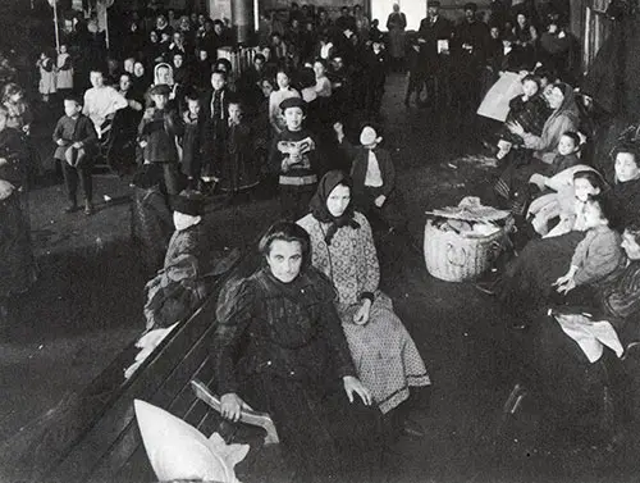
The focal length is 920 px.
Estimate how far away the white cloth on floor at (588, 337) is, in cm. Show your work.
Edge pixels: (553, 314), (622, 356)
Physical size ≈ 42.1 cm
Apparent size = √((622 - 553)² + (356 - 314)²) = 81 px
Distance from the camera = focal length · physical size / apparent size = 920 · 42.1 / 81 = 478.2 cm
